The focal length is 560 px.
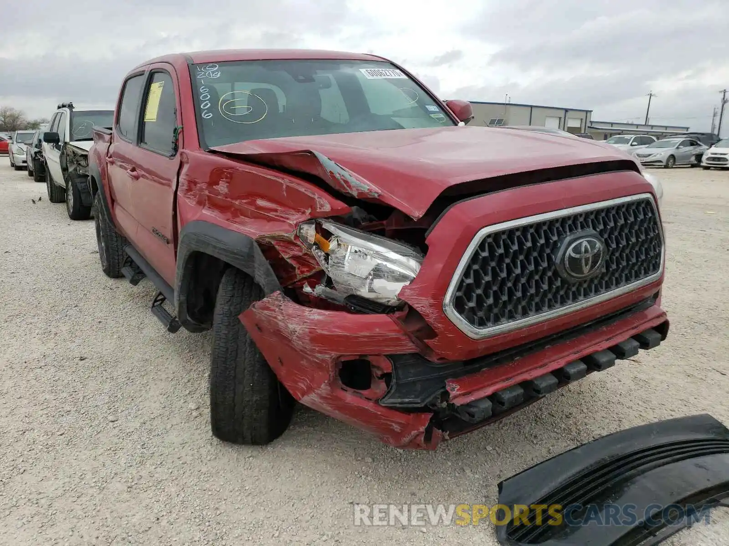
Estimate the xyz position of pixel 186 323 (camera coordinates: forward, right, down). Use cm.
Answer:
(289, -91, 26)

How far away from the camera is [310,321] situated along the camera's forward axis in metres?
1.94

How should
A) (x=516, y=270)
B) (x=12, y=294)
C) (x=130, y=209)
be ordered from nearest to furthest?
(x=516, y=270), (x=130, y=209), (x=12, y=294)

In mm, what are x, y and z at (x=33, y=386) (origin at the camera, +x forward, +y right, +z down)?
(3316, -1948, 668)

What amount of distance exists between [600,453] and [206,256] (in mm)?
1968

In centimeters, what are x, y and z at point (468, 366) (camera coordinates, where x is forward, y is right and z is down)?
(196, 36, 33)

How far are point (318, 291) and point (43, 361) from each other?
2533mm

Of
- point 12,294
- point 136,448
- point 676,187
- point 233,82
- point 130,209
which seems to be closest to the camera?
point 136,448

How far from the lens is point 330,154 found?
221 centimetres

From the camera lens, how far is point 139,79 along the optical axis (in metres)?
4.25

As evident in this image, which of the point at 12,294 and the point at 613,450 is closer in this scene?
the point at 613,450

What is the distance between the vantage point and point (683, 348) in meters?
3.74

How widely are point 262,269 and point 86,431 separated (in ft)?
4.80

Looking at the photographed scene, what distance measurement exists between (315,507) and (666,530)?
131cm

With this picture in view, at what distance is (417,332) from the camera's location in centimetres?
183

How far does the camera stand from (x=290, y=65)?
11.4ft

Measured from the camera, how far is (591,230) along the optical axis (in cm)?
207

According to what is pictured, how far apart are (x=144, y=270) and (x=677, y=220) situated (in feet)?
27.2

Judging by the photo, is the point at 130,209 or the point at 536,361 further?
the point at 130,209

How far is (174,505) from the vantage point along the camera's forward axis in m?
2.30

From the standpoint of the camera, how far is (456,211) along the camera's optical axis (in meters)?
1.83

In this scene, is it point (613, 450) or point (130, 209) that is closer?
point (613, 450)

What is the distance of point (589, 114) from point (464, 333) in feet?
202
